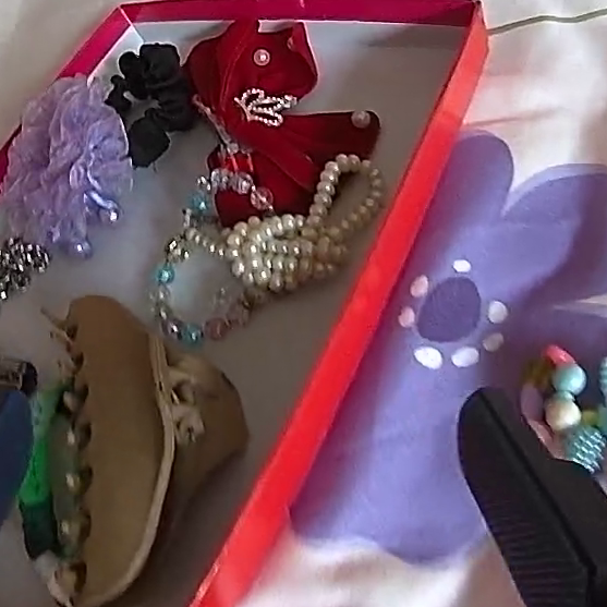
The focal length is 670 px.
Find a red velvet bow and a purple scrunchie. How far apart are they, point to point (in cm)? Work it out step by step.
Red velvet bow: pixel (245, 73), depth ≈ 30.0 cm
Purple scrunchie: pixel (70, 171), depth ≈ 26.4 cm
Offset in the image plane ≈ 8.5 cm
Depth offset = 30.0 - 26.4 = 3.6 cm
Total distance = √(offset in the image plane² + depth offset²) = √(8.5² + 3.6²) = 9.2 cm
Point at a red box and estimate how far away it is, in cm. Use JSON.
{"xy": [402, 53], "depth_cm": 27.8}
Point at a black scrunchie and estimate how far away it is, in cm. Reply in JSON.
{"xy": [148, 88], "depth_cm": 31.1}
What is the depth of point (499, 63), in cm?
26.4
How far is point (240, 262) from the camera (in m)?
0.232
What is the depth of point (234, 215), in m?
0.251
